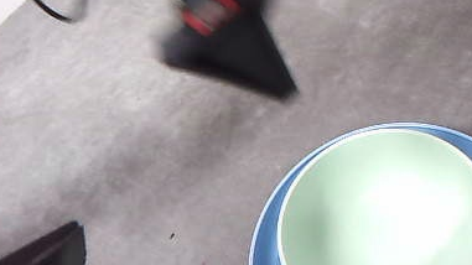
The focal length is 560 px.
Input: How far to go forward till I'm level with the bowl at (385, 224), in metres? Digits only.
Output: 0.237
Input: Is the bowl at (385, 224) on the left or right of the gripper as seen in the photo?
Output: right
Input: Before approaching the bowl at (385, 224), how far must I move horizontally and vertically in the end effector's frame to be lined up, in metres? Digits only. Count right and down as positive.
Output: (0.068, 0.152)
